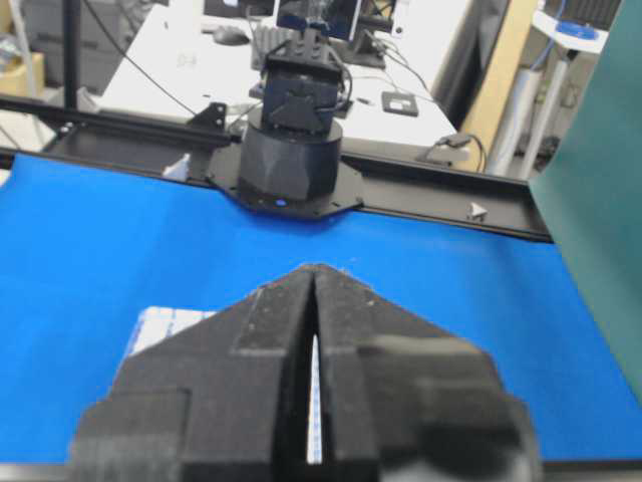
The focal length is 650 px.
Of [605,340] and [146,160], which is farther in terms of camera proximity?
[146,160]

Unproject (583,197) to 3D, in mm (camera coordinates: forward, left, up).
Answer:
(698, -285, 57)

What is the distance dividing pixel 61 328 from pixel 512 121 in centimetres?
182.2

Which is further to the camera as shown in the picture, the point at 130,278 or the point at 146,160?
the point at 146,160

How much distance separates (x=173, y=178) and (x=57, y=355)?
347 mm

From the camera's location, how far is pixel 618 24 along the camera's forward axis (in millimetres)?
628

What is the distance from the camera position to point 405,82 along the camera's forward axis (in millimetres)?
1397

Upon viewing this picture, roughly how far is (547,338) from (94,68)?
102.88 inches

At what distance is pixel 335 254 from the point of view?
73.1 cm

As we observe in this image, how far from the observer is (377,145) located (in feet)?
3.57

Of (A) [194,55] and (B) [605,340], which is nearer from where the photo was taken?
(B) [605,340]

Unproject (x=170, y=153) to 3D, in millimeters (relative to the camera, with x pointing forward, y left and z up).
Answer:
(915, 206, 136)

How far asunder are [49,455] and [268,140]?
16.52 inches

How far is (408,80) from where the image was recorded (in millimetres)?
1417

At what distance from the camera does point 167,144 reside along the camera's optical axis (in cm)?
94.0

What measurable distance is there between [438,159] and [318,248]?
0.44 m

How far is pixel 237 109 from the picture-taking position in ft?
3.56

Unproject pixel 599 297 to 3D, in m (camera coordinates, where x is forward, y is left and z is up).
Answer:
(0.649, -0.281, -0.047)

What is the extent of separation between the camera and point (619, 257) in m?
0.62

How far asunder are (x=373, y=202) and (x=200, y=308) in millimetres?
335

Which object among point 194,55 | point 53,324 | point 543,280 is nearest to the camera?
point 53,324

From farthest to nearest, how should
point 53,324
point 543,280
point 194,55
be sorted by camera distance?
point 194,55 → point 543,280 → point 53,324

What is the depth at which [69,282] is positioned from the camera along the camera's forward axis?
0.62m
